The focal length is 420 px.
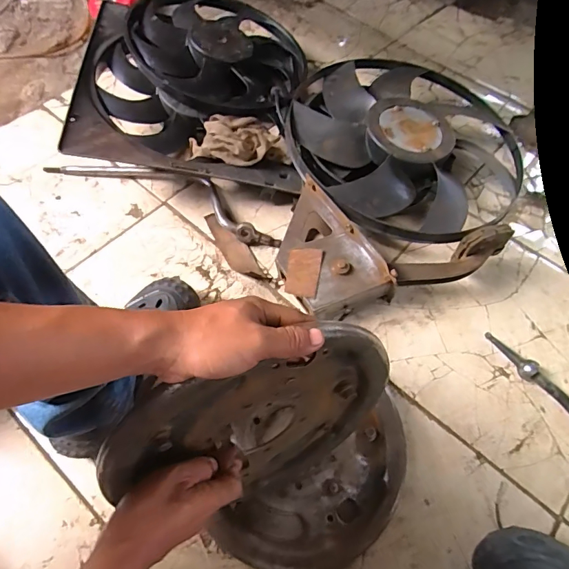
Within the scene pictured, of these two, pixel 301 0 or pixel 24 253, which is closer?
pixel 24 253

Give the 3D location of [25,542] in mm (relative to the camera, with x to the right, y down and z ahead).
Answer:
(-319, 318, 515)

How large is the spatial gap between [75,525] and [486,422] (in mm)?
575

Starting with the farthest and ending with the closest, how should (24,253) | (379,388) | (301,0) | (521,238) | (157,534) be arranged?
1. (301,0)
2. (521,238)
3. (379,388)
4. (24,253)
5. (157,534)

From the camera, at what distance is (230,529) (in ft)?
1.677

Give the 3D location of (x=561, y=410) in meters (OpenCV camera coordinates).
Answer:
(0.413, 0.189, 0.623)

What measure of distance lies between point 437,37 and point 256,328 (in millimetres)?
1042

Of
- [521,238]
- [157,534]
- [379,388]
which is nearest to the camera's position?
[157,534]

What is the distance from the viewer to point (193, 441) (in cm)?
39.2

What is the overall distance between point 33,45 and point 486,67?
1.074m

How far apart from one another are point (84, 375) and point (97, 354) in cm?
1.7

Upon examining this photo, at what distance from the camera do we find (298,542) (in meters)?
0.514

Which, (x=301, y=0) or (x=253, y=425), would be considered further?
(x=301, y=0)

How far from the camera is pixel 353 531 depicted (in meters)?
0.522

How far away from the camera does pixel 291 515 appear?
52.9 centimetres

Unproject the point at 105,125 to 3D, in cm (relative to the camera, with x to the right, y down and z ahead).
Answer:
(-30.6, -27.2, 71.1)

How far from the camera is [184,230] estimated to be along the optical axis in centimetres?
76.1

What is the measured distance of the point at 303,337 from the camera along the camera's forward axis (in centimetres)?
31.9

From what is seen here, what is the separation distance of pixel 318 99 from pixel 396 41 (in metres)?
0.338

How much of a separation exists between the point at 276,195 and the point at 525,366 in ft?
1.611

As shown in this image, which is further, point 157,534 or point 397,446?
point 397,446

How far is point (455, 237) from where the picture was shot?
2.247 feet

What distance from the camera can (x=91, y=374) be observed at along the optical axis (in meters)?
0.269
